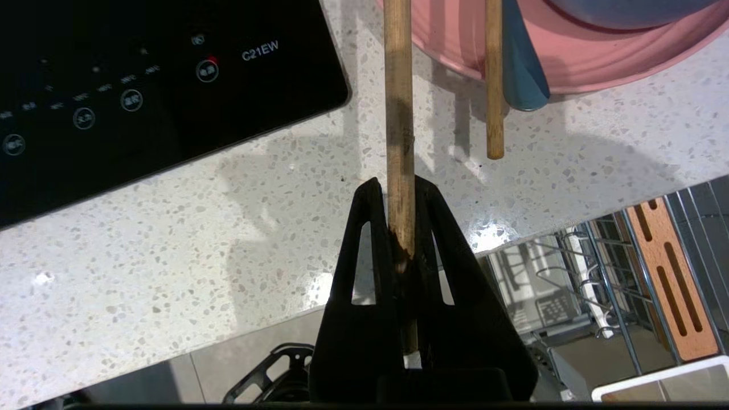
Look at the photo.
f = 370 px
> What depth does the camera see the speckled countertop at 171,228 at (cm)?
21.1 centimeters
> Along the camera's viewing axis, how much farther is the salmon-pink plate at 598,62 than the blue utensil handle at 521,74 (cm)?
2.7 centimeters
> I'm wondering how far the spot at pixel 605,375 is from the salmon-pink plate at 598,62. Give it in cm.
46.6 centimeters
